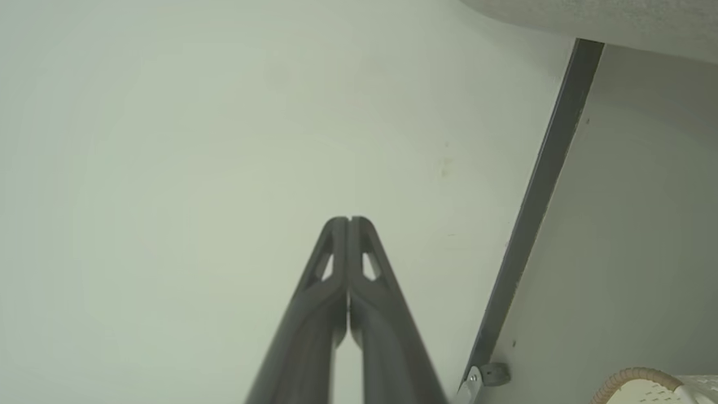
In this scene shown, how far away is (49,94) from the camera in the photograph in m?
0.48

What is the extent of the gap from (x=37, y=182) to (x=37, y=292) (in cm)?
20.2

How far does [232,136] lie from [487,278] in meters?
0.55

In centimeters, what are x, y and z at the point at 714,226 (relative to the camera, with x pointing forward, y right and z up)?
(43.1, 40.6, -2.8)

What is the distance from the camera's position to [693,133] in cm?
45.9

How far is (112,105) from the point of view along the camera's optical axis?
0.51m

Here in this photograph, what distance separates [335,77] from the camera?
543 mm

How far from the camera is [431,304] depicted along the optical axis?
785 millimetres

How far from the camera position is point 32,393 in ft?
2.32

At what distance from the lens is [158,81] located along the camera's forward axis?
50.5 centimetres

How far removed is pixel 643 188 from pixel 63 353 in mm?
965

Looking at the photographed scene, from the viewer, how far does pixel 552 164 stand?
669 millimetres

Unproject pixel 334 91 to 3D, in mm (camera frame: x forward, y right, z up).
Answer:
(553, -34, 153)

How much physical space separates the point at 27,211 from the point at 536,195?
2.616 ft

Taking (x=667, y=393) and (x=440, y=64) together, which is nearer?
(x=667, y=393)

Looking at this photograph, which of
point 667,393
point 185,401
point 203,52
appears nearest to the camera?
point 667,393

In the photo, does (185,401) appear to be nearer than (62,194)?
No

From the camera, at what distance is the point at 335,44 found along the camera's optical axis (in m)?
0.52

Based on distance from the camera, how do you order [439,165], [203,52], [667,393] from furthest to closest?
1. [439,165]
2. [203,52]
3. [667,393]

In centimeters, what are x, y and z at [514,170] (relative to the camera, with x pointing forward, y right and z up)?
(66.6, 26.1, 5.4)

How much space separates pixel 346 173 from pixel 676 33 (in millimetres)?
461

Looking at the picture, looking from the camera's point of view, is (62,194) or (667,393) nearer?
(667,393)

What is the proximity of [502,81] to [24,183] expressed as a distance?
27.00 inches
